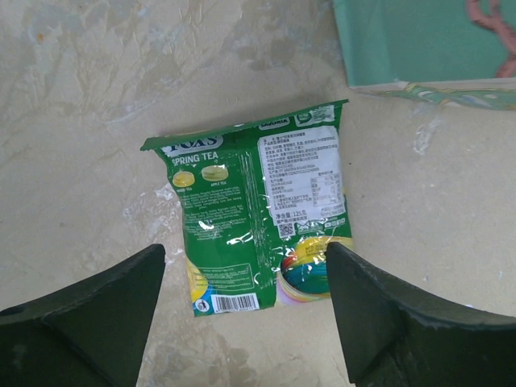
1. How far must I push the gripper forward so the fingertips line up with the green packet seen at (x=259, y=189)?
7.1 cm
